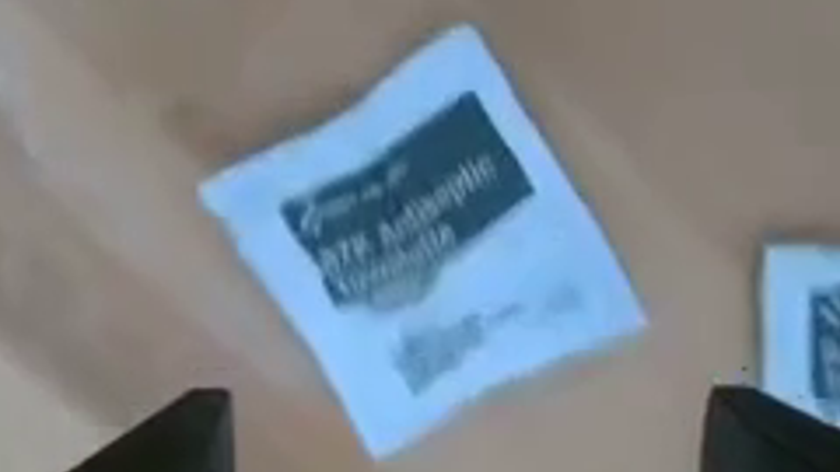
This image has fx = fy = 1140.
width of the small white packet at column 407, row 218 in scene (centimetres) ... 4.7
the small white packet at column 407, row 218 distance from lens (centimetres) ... 17.2
